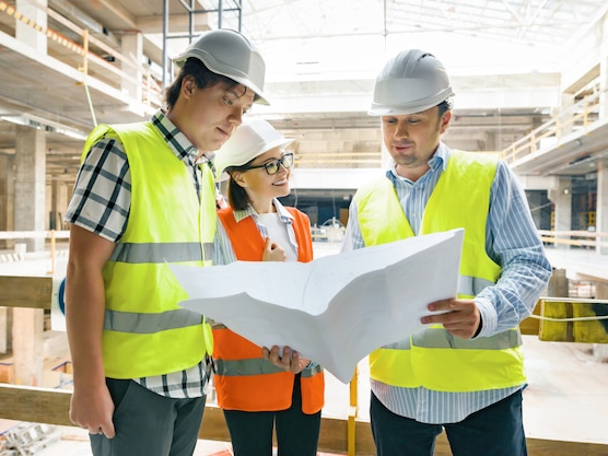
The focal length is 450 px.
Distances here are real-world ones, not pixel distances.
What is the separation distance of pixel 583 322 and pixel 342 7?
909cm

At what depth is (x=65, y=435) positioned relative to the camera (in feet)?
27.6

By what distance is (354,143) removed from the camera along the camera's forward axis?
1085cm

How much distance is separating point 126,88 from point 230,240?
9771mm

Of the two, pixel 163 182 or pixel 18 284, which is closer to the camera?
pixel 163 182

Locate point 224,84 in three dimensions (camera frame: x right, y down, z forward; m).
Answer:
(-0.19, -0.35, 1.10)

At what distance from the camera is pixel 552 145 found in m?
12.4

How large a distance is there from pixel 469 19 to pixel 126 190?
10.4 m

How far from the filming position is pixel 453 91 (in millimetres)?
1228

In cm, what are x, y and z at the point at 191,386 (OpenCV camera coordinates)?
(-27, 38, 108)

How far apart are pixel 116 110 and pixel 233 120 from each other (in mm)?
8699

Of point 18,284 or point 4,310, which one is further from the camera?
point 4,310

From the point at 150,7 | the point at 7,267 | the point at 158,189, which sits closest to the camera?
the point at 158,189

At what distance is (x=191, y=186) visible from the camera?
3.81ft

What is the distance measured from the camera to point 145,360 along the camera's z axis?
39.1 inches

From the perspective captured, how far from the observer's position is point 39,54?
20.1 feet

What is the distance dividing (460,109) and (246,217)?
986cm

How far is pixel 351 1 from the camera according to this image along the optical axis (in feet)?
29.5

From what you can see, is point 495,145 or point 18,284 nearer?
point 18,284

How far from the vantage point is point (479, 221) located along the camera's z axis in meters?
1.10

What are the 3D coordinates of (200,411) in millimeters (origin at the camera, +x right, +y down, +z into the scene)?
(-275, 487, 1193)

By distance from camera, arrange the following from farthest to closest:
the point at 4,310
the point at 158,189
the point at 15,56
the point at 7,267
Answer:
the point at 4,310 → the point at 7,267 → the point at 15,56 → the point at 158,189

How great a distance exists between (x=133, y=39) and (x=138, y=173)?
10.2 m
